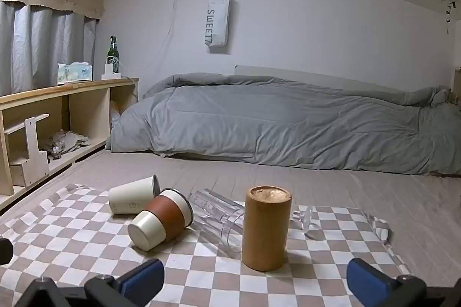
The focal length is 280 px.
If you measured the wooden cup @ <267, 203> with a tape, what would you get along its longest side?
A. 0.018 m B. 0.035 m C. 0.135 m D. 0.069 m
C
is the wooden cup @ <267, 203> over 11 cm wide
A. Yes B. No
B
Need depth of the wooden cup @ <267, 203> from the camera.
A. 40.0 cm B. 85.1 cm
A
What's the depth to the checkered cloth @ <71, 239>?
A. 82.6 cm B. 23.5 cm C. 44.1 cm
C
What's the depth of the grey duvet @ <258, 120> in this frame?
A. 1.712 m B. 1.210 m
B
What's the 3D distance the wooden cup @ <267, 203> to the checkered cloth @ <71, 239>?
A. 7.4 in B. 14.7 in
B
